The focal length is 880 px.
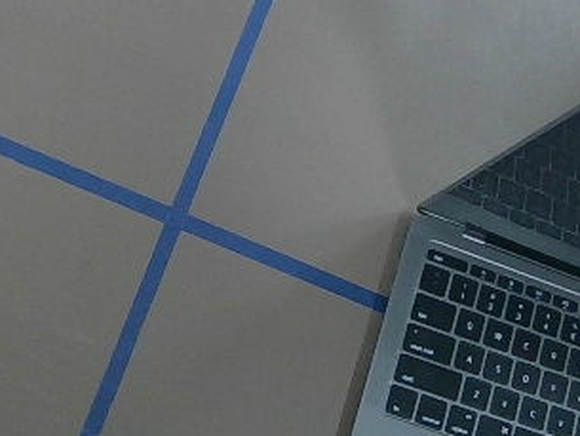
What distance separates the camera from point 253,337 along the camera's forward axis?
0.507m

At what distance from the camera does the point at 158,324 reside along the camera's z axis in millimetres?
494

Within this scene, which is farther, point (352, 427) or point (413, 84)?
point (413, 84)

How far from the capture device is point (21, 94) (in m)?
0.492

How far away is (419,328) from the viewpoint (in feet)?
1.731

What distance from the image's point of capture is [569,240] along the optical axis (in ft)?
1.707

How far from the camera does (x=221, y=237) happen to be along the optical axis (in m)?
0.511

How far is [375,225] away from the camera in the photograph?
53.7cm

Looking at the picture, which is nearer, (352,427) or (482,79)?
(352,427)

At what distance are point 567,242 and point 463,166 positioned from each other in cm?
7.8

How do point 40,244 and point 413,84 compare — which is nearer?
point 40,244

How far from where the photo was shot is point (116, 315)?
0.489 metres

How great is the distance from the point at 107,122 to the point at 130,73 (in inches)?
1.29

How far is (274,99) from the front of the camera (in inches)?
20.90

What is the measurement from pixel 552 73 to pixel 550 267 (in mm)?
127

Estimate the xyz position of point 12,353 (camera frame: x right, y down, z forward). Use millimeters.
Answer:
(-150, 73, 471)

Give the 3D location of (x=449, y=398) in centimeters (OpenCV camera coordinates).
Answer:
(9.4, 10.6, 52.6)

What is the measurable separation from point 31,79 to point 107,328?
0.148 m

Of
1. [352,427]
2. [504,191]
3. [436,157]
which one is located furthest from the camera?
[436,157]

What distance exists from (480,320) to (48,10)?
12.35 inches

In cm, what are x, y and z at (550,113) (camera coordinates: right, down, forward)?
(16.7, -6.7, 57.9)

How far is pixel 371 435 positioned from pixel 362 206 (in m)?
0.134

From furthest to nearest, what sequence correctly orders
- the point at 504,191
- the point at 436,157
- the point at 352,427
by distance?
the point at 436,157
the point at 352,427
the point at 504,191
